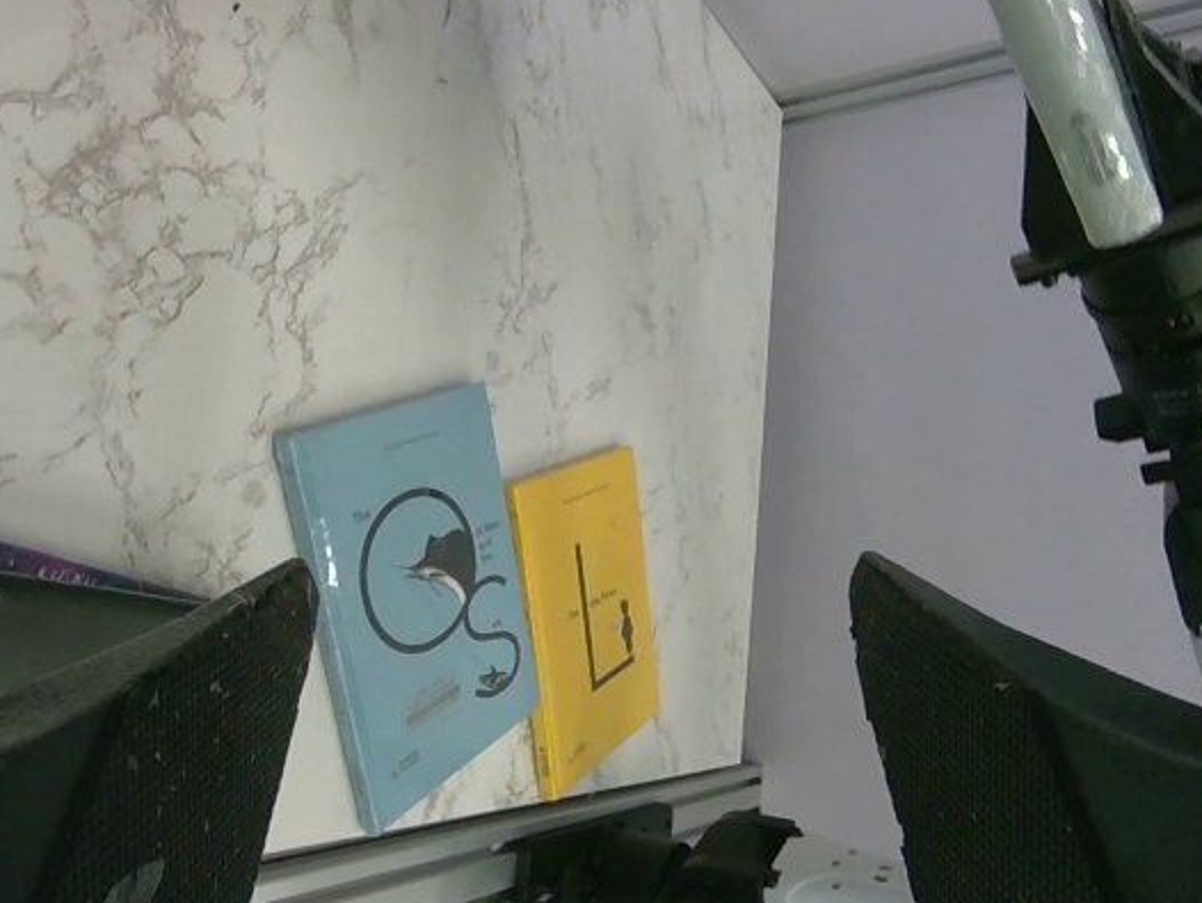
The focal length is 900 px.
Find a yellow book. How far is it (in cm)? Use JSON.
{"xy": [579, 513], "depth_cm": 62.4}
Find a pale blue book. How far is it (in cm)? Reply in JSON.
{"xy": [396, 490], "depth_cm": 48.2}
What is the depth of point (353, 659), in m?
0.455
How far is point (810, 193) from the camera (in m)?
0.994
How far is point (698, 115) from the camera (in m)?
0.817
